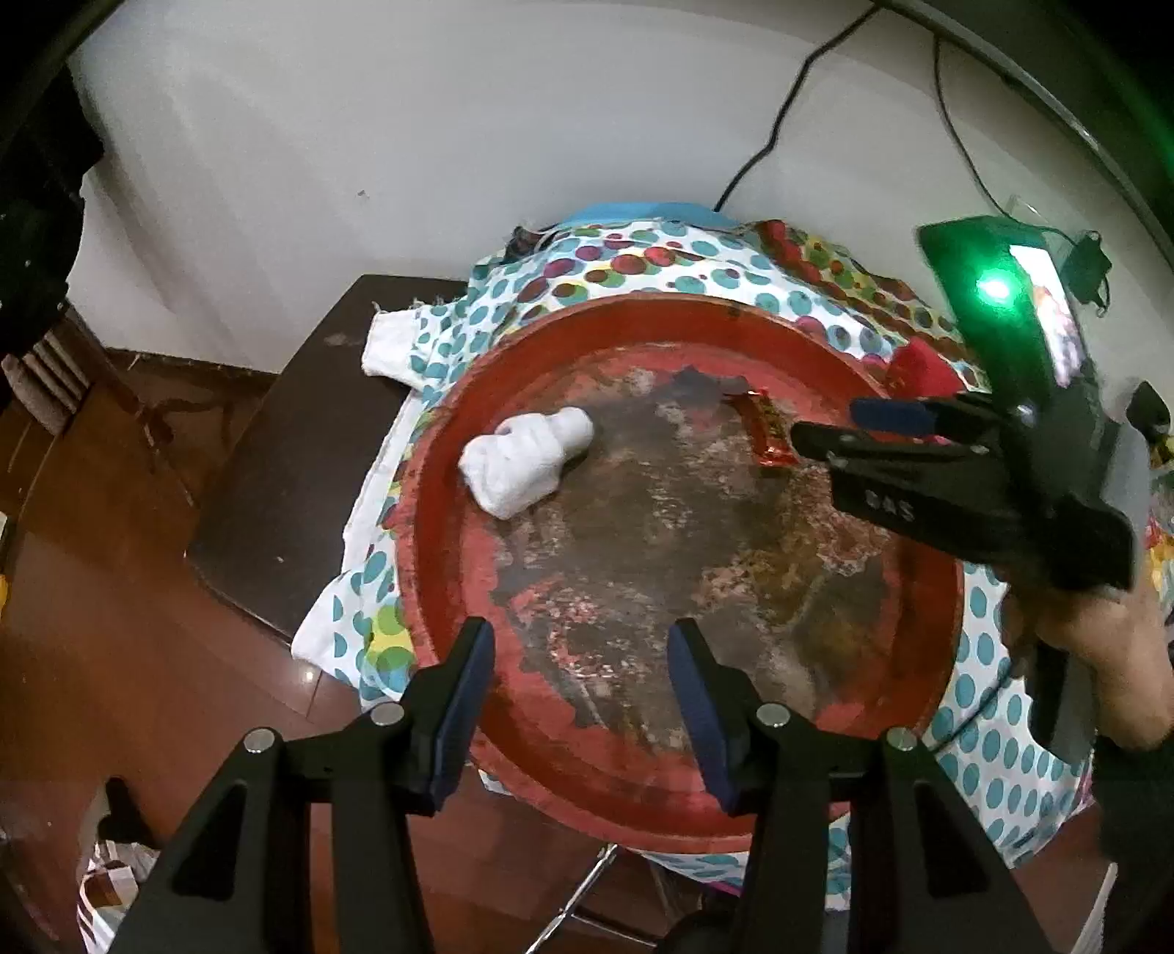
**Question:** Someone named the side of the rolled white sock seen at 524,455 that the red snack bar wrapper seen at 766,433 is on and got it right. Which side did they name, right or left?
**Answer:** Right.

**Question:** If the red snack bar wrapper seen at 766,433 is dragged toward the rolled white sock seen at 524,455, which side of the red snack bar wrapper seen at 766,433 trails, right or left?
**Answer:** Right.

